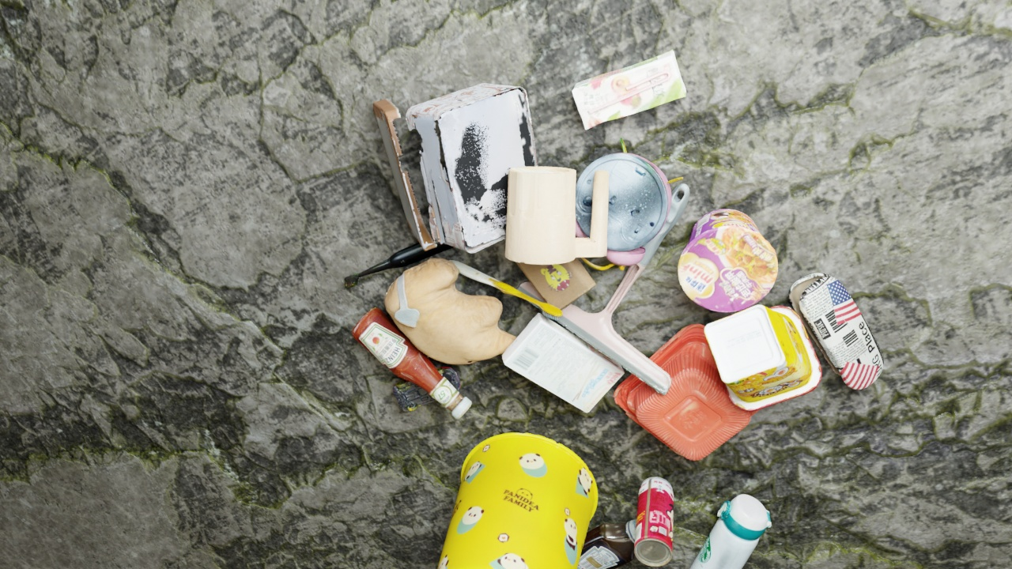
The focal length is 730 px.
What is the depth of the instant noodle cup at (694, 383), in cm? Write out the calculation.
Opposite edges: (616, 403), (703, 325)
Actual size ≈ 16.2 cm
Size in the image = √((703 − 616)² + (403 − 325)²) = 117 px
Distance = focal length × actual size / size in the image = 730 × 16.2 / 117 = 101.1 cm
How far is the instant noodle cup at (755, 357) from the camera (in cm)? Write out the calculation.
Opposite edges: (748, 307), (782, 401)
Actual size ≈ 12.0 cm
Size in the image = √((782 − 748)² + (401 − 307)²) = 100 px
Distance = focal length × actual size / size in the image = 730 × 12.0 / 100 = 87.6 cm
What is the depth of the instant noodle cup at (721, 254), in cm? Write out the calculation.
Opposite edges: (726, 208), (726, 313)
Actual size ≈ 12.8 cm
Size in the image = 313 − 208 = 105 px
Distance = focal length × actual size / size in the image = 730 × 12.8 / 105 = 89.0 cm
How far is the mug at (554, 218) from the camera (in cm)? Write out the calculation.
Opposite edges: (506, 213), (608, 213)
Actual size ≈ 11.9 cm
Size in the image = 608 − 506 = 102 px
Distance = focal length × actual size / size in the image = 730 × 11.9 / 102 = 85.2 cm
